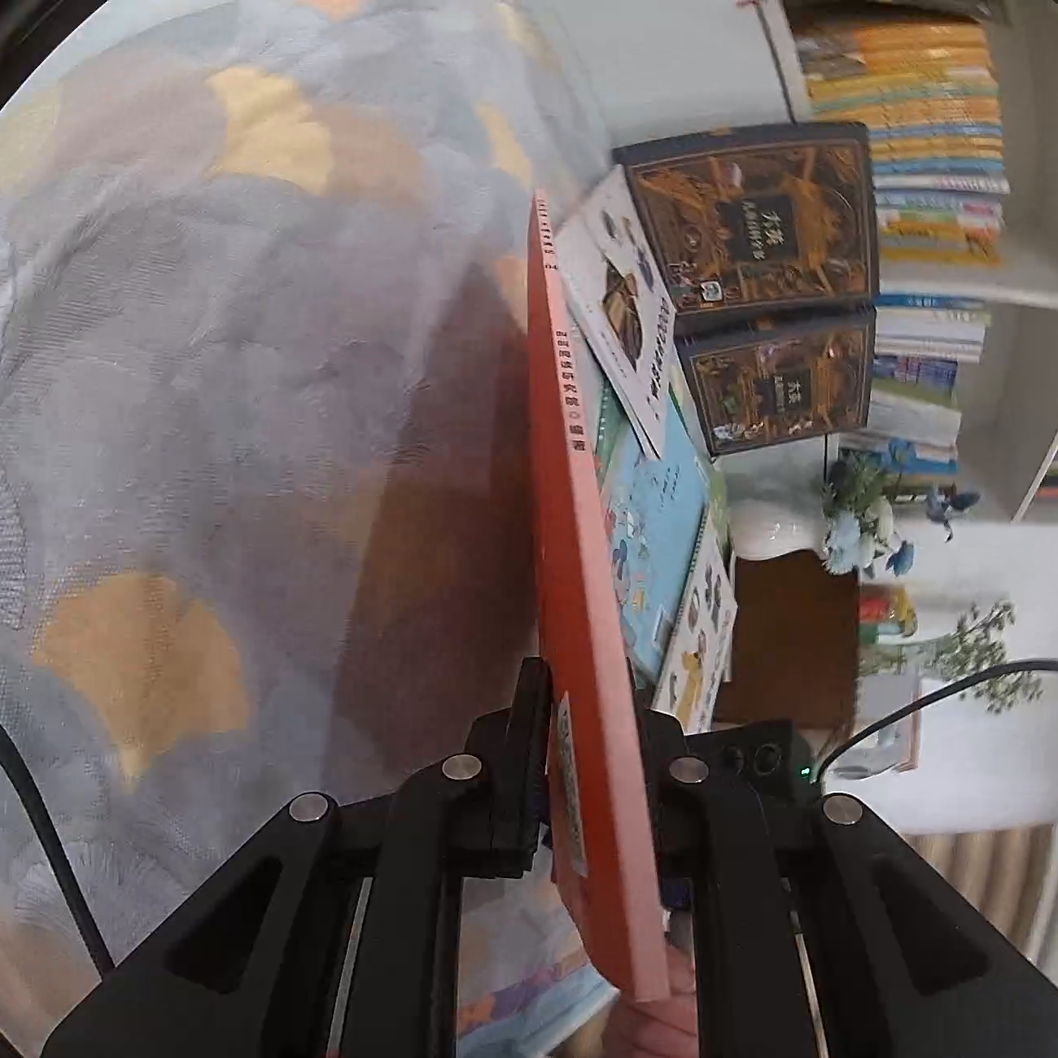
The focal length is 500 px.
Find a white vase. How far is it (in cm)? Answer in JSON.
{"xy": [762, 526], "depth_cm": 74.2}
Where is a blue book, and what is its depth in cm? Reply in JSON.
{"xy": [653, 501], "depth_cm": 36.2}
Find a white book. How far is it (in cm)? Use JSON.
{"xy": [618, 295], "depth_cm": 31.5}
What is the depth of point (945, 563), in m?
0.84
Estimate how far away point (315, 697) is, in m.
0.12
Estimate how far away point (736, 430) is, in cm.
61.2
